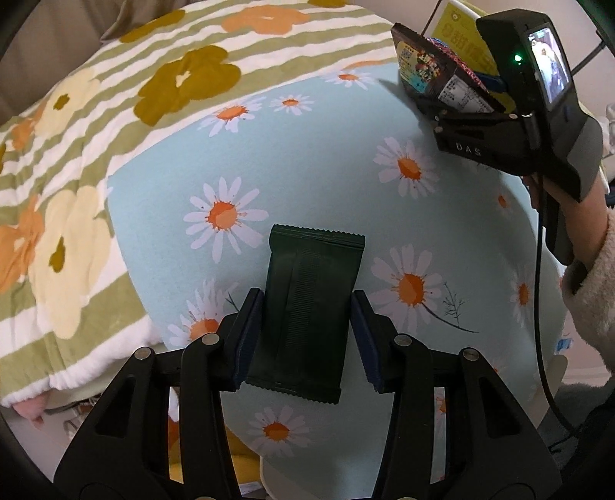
Please report the distance between the lens and pixel (x=256, y=77). Answer in inches.
Answer:
Around 17.1 inches
Guess how far the green packet @ (x=308, y=307) is from the lens. Answer in inches.
Answer:
Around 4.7 inches
How far away from the viewer does pixel (x=117, y=178) sit? Answer in inches.
Answer:
Around 5.7 inches
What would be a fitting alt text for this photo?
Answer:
A black two-fingered gripper reaches around a dark green packet while a hand holds another device at the upper right.
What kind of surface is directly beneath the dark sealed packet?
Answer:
It is lying on a light blue surface printed with white and orange daisies.
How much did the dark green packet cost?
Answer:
The photo doesn't show a price, so its cost can't be told.
closest to cam between pixel (x=414, y=364) and the daisy cloth @ (x=315, y=160)?
Answer:
Pixel (x=414, y=364)
